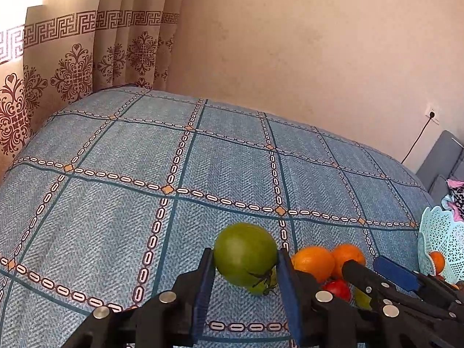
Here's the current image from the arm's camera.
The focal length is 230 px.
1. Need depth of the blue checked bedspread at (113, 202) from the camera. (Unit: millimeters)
approx. 196 mm
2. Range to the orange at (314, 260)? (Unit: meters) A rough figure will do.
approx. 0.19 m
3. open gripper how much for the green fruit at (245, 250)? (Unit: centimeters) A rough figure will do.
approx. 3 cm
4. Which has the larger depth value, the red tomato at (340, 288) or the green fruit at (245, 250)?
the red tomato
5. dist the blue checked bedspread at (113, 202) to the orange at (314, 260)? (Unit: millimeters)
approx. 198 mm
